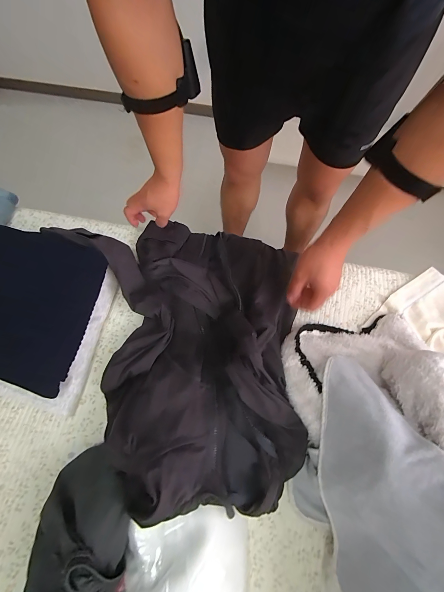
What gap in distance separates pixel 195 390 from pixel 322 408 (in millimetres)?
196

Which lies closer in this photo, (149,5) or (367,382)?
(149,5)

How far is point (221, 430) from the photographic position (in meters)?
0.406

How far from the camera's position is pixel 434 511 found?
286mm

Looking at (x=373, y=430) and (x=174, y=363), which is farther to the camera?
(x=174, y=363)

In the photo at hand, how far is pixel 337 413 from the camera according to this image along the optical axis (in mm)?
379

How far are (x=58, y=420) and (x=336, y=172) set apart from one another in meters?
0.755

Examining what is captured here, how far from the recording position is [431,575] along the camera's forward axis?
27.6 cm

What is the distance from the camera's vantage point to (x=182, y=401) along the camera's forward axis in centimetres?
40.6

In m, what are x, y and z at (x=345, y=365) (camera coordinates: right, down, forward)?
(0.196, 0.110, 0.419)

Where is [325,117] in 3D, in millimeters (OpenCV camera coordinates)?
(190, -328, 484)

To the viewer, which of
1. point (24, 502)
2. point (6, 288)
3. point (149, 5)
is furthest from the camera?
point (6, 288)

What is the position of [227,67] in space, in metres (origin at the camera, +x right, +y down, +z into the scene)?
(0.011, -0.422, 0.486)

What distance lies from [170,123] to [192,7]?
230mm

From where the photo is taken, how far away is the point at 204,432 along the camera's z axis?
39.6cm

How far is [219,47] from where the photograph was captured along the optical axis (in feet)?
1.538

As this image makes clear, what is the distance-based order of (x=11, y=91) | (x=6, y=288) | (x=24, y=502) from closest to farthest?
(x=24, y=502) < (x=6, y=288) < (x=11, y=91)

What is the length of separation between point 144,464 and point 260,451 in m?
0.172

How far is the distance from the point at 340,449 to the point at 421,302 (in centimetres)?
35.9

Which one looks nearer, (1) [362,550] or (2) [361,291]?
(1) [362,550]

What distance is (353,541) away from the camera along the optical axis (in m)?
0.348

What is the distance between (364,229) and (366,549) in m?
0.415

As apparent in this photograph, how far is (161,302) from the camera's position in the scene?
18.82 inches
